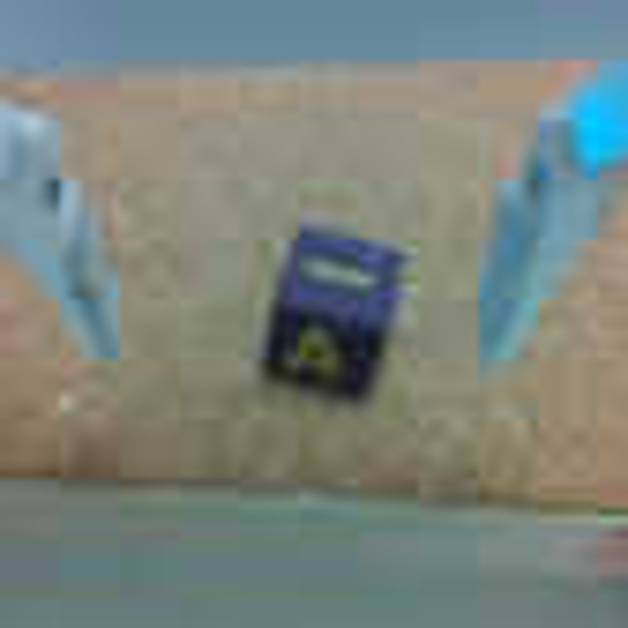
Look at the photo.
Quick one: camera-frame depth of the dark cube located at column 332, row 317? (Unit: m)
0.226 m

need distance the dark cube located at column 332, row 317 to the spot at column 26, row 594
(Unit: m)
0.122 m

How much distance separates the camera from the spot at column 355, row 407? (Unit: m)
0.246 m

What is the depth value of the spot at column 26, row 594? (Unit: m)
0.234 m

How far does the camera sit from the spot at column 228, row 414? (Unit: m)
0.237 m

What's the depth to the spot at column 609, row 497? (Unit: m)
0.240 m

